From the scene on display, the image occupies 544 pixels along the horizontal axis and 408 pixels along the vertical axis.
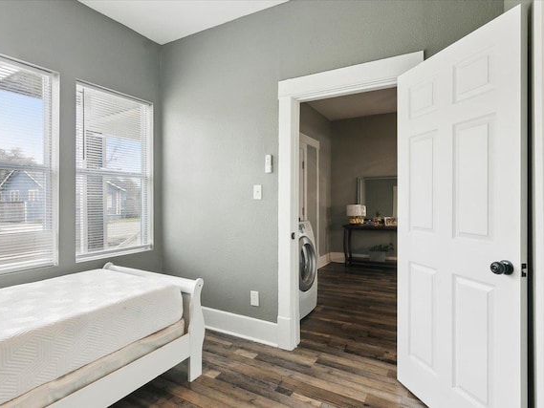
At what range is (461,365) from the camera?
5.33 feet

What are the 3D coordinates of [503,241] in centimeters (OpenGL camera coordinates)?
(103, -17, -142)

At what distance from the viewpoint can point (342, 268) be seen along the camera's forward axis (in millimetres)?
5461

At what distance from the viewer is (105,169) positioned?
2.79 metres

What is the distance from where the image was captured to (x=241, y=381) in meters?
2.03

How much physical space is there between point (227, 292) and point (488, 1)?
279 centimetres

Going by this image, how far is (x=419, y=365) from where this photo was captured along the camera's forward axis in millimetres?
1886

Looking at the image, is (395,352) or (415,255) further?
(395,352)

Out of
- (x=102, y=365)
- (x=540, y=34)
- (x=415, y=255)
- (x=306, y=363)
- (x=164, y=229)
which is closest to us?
(x=540, y=34)

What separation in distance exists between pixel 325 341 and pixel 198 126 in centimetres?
227

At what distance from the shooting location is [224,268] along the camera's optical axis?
9.43ft

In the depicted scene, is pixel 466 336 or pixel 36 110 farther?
pixel 36 110

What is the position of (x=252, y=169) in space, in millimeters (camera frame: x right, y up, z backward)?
(-169, 301, -2715)

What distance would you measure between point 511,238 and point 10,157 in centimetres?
304

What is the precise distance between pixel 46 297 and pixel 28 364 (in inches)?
24.2

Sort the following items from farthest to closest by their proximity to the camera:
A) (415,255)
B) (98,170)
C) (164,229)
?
(164,229), (98,170), (415,255)

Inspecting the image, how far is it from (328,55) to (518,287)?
1.90 meters

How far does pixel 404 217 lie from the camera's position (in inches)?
78.7

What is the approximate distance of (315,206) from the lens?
216 inches

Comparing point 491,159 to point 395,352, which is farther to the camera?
point 395,352

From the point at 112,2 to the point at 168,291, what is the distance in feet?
7.73

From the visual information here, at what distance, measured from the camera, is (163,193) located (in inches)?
129

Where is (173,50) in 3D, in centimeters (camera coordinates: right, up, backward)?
(-101, 157, -315)
